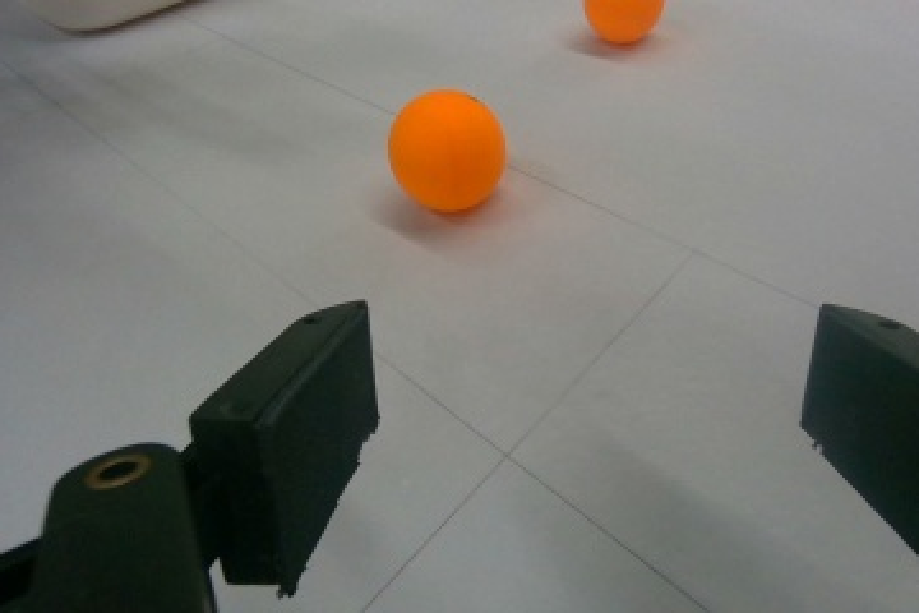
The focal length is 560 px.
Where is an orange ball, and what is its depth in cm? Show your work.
Pixel: (445, 136)
Endpoints: (446, 90), (446, 210)
Size in the image = 210 - 90 = 120 px
Physical size ~ 3.9 cm
Distance = focal length * physical size / size in the image = 560 * 3.9 / 120 = 18.2 cm
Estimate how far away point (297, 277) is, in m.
0.18
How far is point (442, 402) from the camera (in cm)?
14.9
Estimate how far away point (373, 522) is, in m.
0.13
